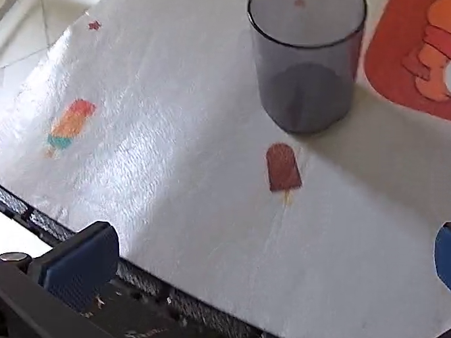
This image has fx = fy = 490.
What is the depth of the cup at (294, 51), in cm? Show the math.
True span ≈ 6.2 cm
Edge pixels: (253, 51), (359, 51)
Span in pixels = 359 − 253 = 106 px
Depth = focal length × true span / span in pixels = 490 × 6.2 / 106 = 28.7 cm
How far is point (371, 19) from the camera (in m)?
0.40
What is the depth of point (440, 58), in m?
0.37
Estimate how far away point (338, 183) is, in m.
0.32
